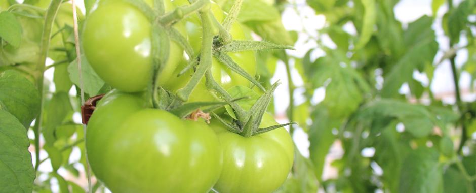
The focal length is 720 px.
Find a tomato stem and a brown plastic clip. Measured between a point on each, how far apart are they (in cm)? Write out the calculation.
Tomato stem: at (203, 56), depth ≈ 41.7 cm
Brown plastic clip: at (89, 107), depth ≈ 44.9 cm
Gap across the image ≈ 7.8 cm
Depth gap = 44.9 - 41.7 = 3.2 cm
Straight-line distance = sqrt(gap across the image^2 + depth gap^2) = sqrt(7.8^2 + 3.2^2) = 8.4 cm
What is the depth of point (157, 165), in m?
0.402
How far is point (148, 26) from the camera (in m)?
0.405
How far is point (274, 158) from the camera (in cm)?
45.5
